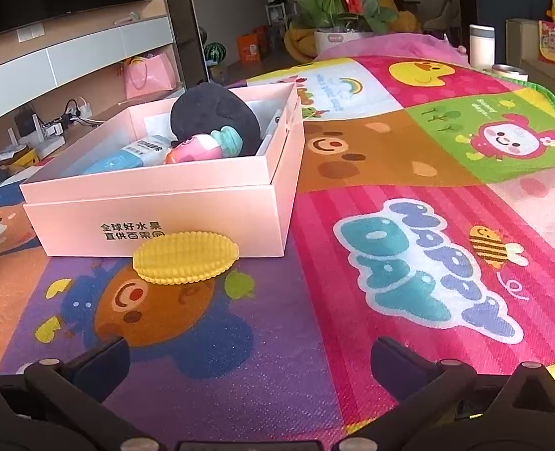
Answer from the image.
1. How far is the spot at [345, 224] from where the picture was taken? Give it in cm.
~25.0 cm.
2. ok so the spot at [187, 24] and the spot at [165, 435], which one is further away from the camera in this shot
The spot at [187, 24].
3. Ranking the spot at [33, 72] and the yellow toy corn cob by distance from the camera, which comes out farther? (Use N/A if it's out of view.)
The spot at [33, 72].
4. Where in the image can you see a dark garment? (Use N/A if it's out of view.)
N/A
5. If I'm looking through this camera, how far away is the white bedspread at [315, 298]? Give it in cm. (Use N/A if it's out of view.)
N/A
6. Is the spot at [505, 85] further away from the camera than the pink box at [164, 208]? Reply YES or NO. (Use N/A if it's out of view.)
YES.
